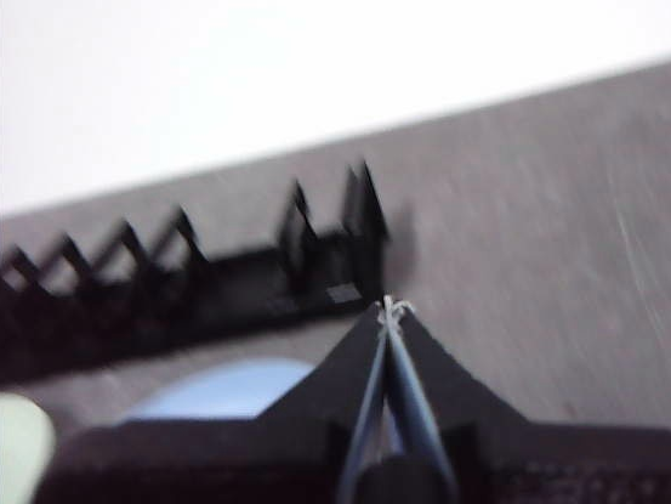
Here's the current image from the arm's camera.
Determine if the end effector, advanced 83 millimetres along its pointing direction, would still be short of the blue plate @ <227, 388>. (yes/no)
Yes
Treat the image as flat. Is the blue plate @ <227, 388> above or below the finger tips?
Below
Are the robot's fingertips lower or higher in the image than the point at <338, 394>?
Higher
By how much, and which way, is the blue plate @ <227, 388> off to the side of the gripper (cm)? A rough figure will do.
11 left
